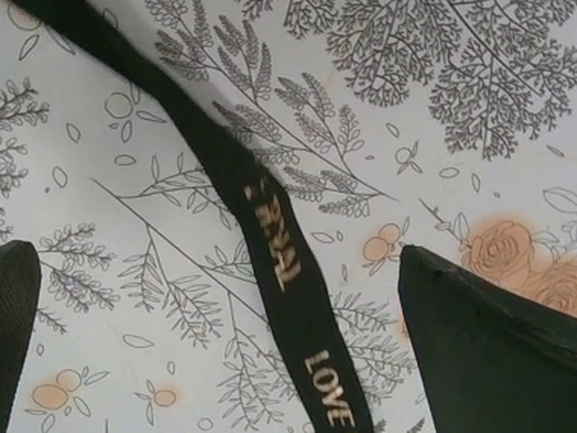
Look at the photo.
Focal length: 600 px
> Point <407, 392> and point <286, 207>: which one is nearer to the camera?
Point <286, 207>.
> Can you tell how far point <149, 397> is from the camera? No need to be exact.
23 centimetres.
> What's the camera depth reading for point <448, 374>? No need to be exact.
12 centimetres.
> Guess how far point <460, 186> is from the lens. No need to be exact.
22 centimetres.
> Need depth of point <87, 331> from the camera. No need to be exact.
21 centimetres.
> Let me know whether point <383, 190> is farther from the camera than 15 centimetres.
Yes.
